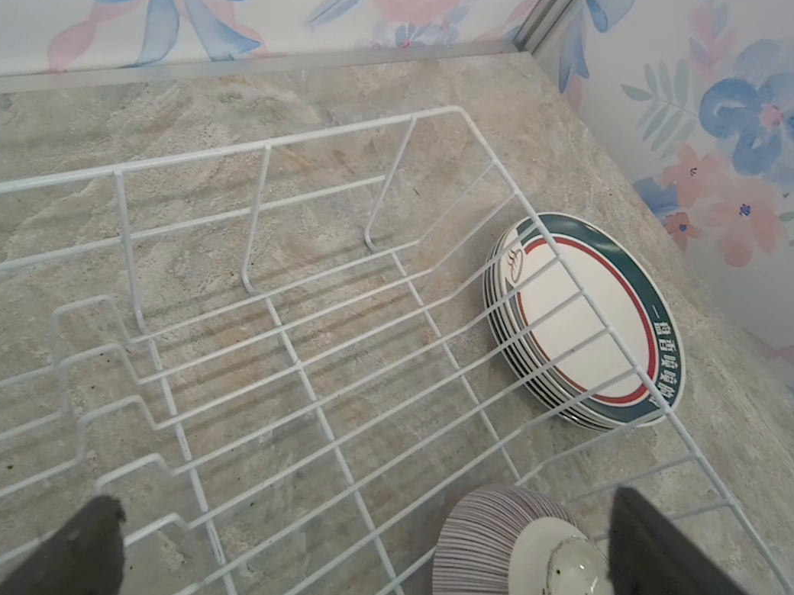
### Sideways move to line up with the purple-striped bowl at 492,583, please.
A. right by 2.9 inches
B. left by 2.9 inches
A. right by 2.9 inches

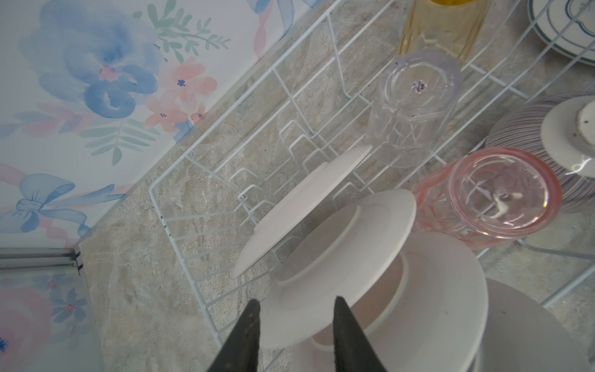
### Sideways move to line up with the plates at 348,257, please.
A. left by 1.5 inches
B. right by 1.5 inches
B. right by 1.5 inches

